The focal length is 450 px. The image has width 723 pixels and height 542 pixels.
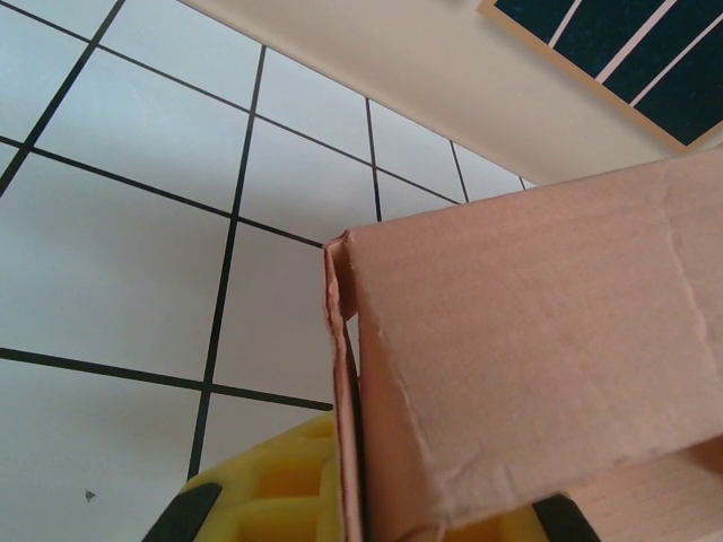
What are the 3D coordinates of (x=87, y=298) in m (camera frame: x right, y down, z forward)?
(-0.112, 0.010, 0.183)

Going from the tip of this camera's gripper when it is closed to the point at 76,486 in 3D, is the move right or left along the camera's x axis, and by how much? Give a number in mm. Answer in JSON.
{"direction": "left", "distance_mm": 96}

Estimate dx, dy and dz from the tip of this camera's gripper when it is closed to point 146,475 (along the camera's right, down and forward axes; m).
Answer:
(-0.078, 0.039, 0.066)

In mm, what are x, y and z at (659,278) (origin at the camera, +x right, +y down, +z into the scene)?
(42, 1, 62)

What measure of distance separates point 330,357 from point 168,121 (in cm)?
16.9

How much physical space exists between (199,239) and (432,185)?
0.219 m

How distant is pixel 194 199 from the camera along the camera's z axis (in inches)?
9.52

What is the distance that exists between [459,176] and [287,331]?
0.862ft

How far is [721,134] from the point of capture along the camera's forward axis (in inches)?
19.96

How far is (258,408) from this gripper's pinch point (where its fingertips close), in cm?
11.4

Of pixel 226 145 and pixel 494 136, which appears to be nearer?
pixel 226 145

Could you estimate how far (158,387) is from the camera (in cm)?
17.9

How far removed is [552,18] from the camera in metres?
0.399

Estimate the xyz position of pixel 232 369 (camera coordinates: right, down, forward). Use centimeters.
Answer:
(-5.7, 4.3, 19.9)

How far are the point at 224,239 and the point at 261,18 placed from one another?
0.250m

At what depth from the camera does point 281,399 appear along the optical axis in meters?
0.204

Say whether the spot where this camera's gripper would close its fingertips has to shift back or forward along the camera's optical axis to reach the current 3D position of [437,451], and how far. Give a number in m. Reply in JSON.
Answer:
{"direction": "back", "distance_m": 0.040}

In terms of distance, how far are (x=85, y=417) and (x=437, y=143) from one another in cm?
37.0

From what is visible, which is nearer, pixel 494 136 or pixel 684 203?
pixel 684 203

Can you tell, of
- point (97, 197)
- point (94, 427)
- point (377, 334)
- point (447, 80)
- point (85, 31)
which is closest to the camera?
point (377, 334)

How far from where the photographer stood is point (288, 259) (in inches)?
9.97

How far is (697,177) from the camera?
0.072 meters

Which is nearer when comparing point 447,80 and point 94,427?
point 94,427

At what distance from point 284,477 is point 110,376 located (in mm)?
131

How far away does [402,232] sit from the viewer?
6.7cm

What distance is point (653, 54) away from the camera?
0.430 m

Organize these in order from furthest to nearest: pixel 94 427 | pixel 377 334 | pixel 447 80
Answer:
1. pixel 447 80
2. pixel 94 427
3. pixel 377 334
